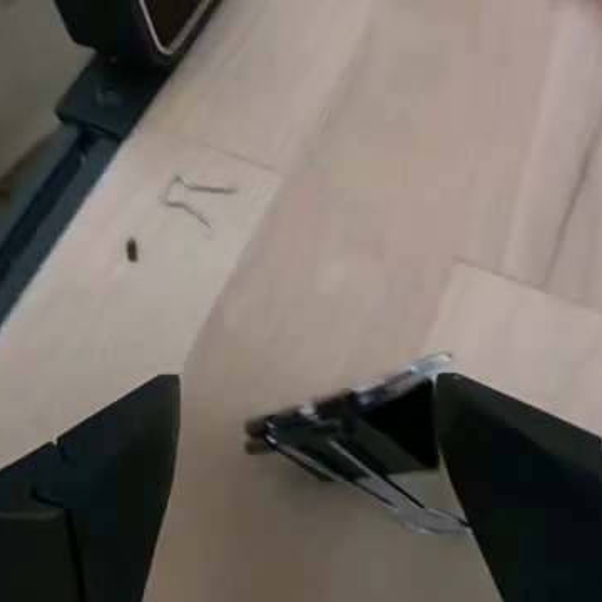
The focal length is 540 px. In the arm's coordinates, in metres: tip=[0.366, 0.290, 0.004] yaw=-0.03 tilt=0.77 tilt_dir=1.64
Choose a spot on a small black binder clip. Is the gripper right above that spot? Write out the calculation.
Small black binder clip: at (360, 438)
Spot straight below the gripper: (307, 397)
Offset right in the picture ≈ 0.009 m
Offset up in the picture ≈ -0.009 m
Picture right, in the arm's axes = (cos(yaw), sin(yaw)) = (cos(-0.03), sin(-0.03)) = (1.000, -0.030)
Picture up, in the arm's axes = (-sin(yaw), cos(yaw)) = (0.030, 1.000)
Move = offset right × picture right + offset up × picture up = 0.009 × (1.000, -0.030) + (-0.009) × (0.030, 1.000) = (0.009, -0.009) m
New position = tip + move = (0.366, 0.290) + (0.009, -0.009) = (0.375, 0.281) m
Distance to move = √(0.009² + (-0.009)²) = 0.013 m
Lined up (within 0.02 m)? 0.013 < 0.02, so yes
